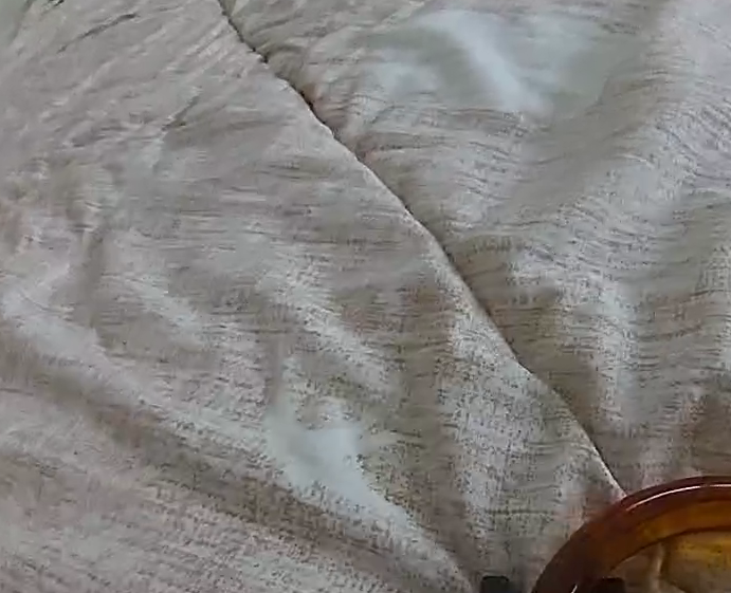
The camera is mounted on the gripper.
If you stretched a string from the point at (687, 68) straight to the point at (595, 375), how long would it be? 13.5 cm.
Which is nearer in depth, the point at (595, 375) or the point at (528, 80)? The point at (595, 375).
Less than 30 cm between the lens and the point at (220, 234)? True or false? True.
